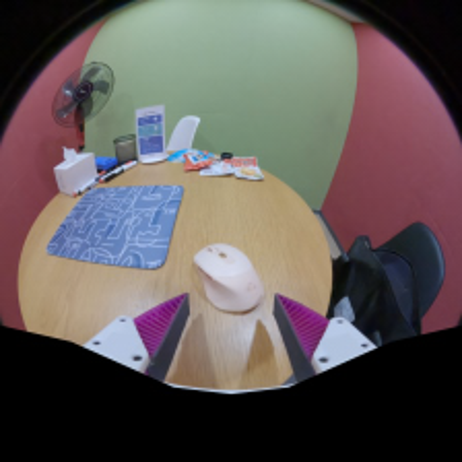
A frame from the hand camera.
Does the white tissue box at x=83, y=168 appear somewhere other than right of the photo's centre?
yes
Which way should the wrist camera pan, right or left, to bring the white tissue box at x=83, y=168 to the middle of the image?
left
